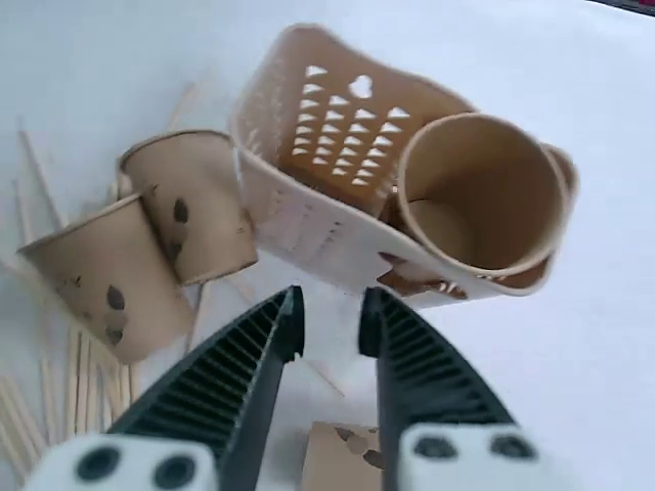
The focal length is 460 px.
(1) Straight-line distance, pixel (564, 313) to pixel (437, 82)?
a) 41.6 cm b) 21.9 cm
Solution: b) 21.9 cm
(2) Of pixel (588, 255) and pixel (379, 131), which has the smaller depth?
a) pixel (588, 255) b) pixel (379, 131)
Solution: b) pixel (379, 131)
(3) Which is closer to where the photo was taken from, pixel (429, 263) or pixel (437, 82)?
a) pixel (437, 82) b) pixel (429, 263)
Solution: b) pixel (429, 263)
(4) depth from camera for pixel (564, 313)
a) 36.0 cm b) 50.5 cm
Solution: a) 36.0 cm
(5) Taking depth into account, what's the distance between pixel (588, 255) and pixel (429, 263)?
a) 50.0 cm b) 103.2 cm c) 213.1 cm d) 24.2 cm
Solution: d) 24.2 cm
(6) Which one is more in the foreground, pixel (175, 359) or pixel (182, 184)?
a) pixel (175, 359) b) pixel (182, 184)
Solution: b) pixel (182, 184)
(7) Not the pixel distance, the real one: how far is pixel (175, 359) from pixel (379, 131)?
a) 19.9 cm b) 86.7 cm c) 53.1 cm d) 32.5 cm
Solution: a) 19.9 cm
